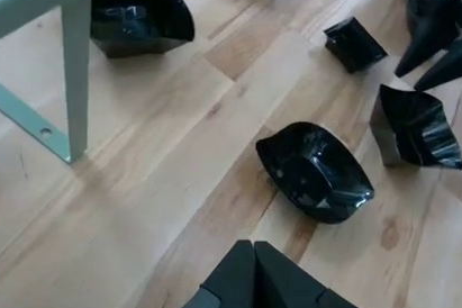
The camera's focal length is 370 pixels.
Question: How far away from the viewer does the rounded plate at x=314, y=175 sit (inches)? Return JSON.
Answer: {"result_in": 11.6}

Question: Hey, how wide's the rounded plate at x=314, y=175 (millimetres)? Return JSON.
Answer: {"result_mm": 89}

